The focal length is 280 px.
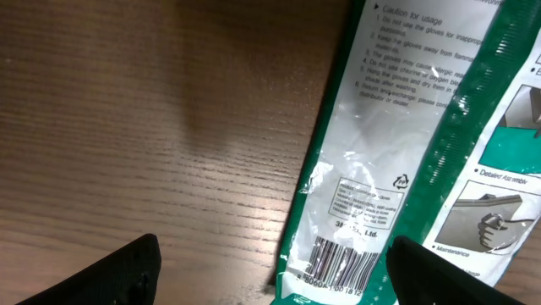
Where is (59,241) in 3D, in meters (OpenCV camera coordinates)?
(-0.126, 0.053, 0.161)

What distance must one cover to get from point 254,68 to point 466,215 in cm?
13.3

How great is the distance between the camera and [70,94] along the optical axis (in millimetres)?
132

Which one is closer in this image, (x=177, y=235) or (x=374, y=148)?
(x=374, y=148)

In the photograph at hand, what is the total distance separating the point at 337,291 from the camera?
0.16m

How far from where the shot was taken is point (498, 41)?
0.370 feet

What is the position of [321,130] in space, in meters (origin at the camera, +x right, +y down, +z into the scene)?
(0.024, -0.011, 0.135)

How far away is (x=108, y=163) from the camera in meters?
0.14

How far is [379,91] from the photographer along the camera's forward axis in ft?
0.41

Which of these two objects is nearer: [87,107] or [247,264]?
[87,107]

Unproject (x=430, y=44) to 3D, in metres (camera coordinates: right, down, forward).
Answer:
(0.067, -0.046, 0.115)

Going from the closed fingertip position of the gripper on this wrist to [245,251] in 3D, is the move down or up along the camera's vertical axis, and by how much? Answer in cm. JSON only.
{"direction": "down", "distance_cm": 2.6}

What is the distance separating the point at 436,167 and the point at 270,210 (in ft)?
0.29

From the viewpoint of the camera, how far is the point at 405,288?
0.08 m

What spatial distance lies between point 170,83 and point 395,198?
12.7 cm

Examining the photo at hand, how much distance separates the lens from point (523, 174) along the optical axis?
0.437 ft

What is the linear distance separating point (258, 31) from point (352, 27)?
1.65 inches

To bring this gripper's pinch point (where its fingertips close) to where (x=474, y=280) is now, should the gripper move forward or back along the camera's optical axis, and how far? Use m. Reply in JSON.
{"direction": "back", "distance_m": 0.033}

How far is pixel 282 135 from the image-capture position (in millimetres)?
142

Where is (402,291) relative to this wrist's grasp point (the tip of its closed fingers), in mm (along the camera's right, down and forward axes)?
(41, 9, -11)

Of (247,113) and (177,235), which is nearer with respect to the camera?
(247,113)

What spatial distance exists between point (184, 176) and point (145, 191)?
2.4cm

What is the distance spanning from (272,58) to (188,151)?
63 millimetres

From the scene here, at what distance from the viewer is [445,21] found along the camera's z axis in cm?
11.2

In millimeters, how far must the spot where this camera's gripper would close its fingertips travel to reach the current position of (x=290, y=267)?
75
